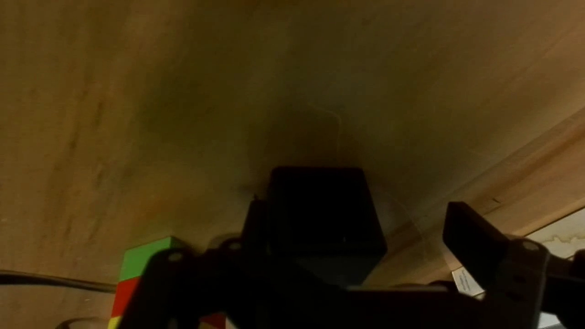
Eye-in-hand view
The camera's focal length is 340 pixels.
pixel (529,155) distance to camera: 0.171 metres
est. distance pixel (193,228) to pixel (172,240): 0.015 metres
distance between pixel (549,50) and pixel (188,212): 0.169 metres
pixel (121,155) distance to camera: 0.135 metres
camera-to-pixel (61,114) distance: 0.117 metres
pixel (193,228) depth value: 0.187 metres
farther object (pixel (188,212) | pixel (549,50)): Pixel (188,212)
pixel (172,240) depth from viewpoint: 0.190 metres
